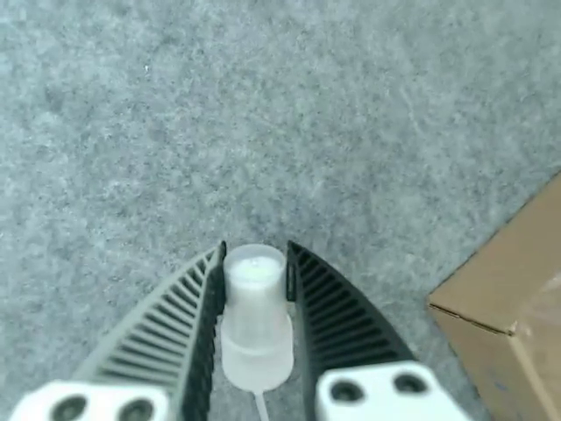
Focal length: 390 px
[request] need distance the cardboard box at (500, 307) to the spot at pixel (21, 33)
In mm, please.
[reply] The distance is about 265 mm.
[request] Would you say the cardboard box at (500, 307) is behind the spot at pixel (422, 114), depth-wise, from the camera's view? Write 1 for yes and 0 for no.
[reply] 0
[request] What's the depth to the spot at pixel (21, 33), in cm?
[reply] Close to 18.1 cm.
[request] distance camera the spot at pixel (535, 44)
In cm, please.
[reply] Somewhere near 27.3 cm.
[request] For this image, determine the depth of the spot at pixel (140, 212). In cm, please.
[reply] The camera is 19.3 cm from the spot at pixel (140, 212).
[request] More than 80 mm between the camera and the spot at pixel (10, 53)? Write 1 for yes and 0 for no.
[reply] 1
